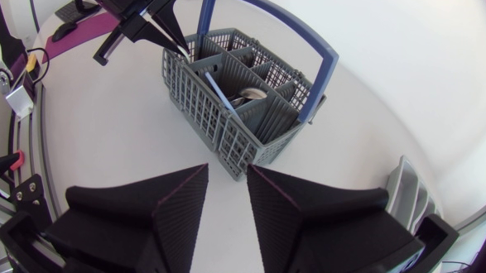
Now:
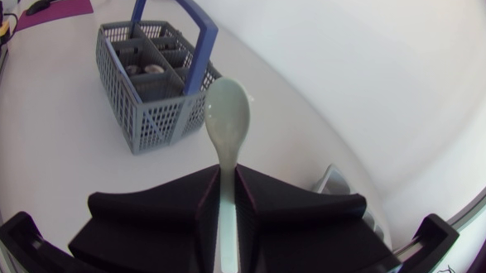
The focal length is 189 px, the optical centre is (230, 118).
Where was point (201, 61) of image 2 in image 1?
[322, 90]
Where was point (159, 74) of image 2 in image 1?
[261, 98]
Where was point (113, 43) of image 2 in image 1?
[189, 66]
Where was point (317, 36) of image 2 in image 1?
[371, 21]
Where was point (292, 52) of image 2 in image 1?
[349, 39]
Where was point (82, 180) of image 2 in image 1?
hidden
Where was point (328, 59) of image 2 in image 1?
[384, 44]
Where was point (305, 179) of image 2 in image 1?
[380, 171]
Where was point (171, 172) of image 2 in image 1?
hidden
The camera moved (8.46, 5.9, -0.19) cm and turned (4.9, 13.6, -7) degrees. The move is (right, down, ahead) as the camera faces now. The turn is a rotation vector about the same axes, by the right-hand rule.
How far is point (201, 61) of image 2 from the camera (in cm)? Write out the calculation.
Match in image 1: (322, 90)
Lens distortion: too large to triangulate
Depth by eye ≈ 20.1 cm
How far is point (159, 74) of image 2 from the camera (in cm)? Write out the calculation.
Match in image 1: (261, 98)
Lens distortion: too large to triangulate
Depth by eye ≈ 24.5 cm
